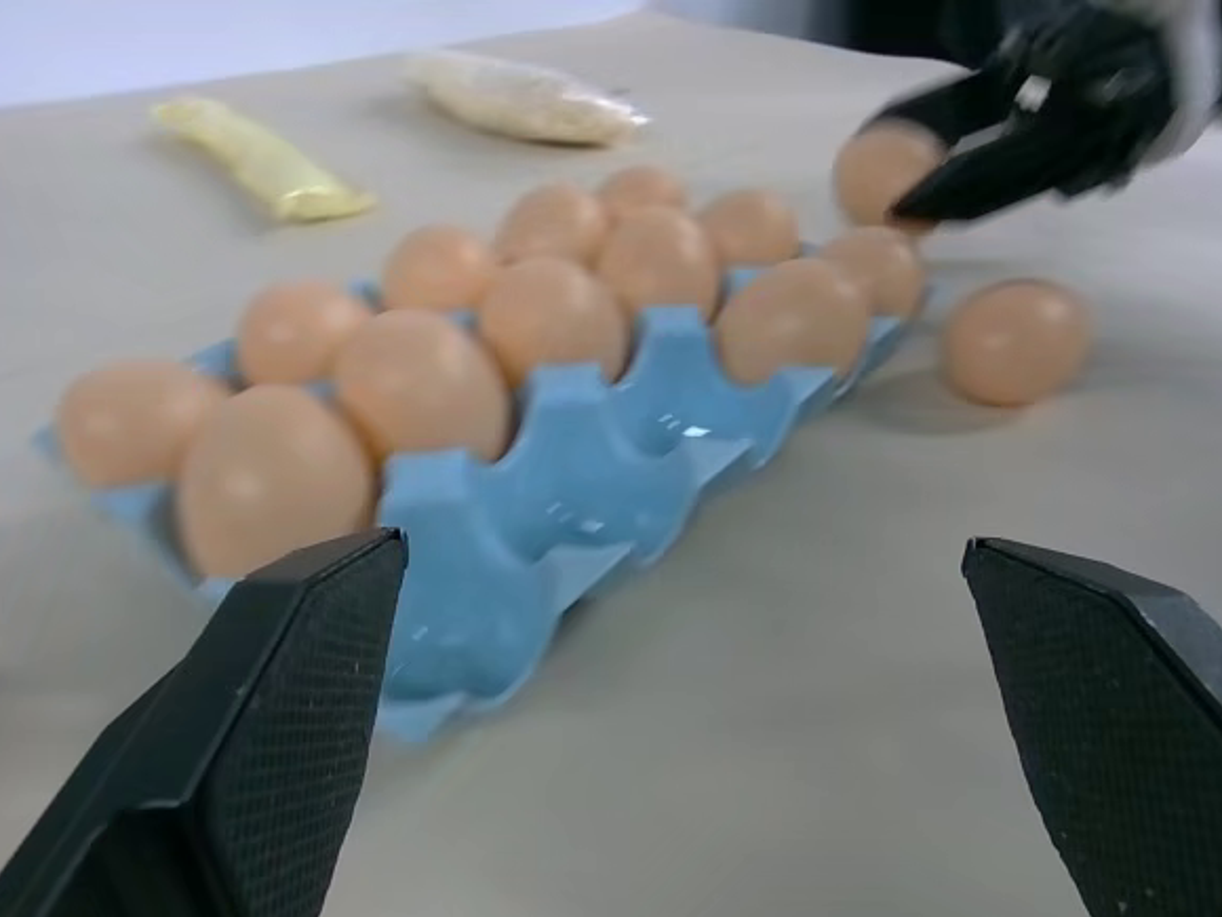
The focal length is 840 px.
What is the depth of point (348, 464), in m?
0.18
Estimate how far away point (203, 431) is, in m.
0.18
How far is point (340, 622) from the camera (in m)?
0.08
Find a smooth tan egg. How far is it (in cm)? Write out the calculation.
Position in the image: (277, 479)
Endpoints: (175, 511), (355, 438)
Apparent size = √((355 - 175)² + (511 - 438)²) = 194 px
Real size ≈ 4.0 cm
Depth = focal length · real size / apparent size = 840 · 4.0 / 194 = 17.3 cm
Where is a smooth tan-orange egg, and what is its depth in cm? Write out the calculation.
Position in the image: (1016, 338)
Endpoints: (1015, 281), (1015, 405)
Apparent size = 405 - 281 = 124 px
Real size ≈ 3.8 cm
Depth = focal length · real size / apparent size = 840 · 3.8 / 124 = 25.7 cm
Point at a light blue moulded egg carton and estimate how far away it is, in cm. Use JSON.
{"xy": [609, 469], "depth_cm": 19.7}
